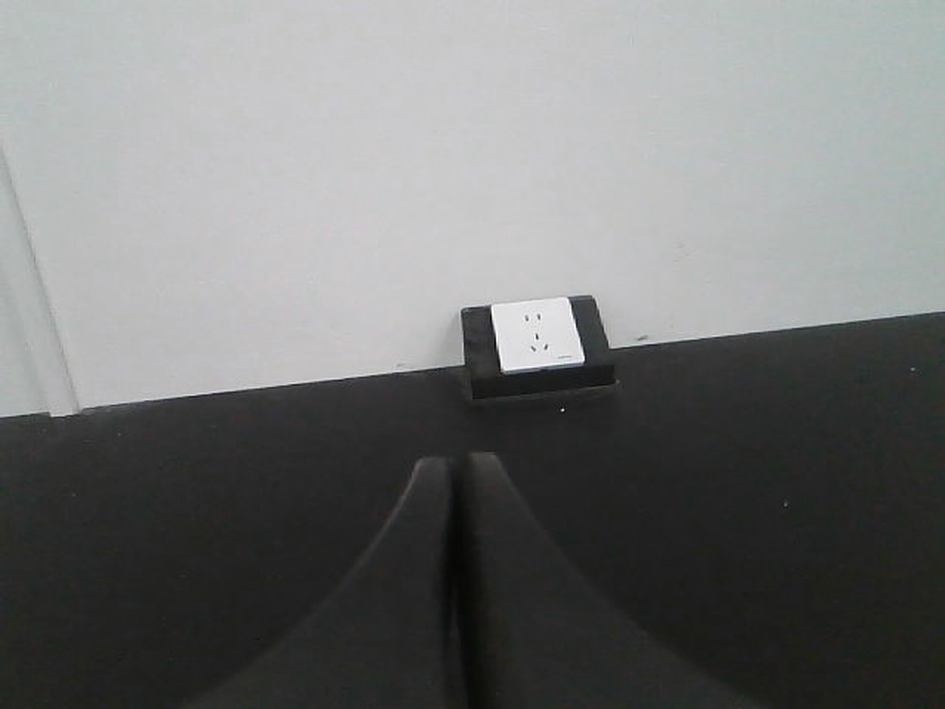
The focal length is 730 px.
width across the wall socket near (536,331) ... 8.4 cm
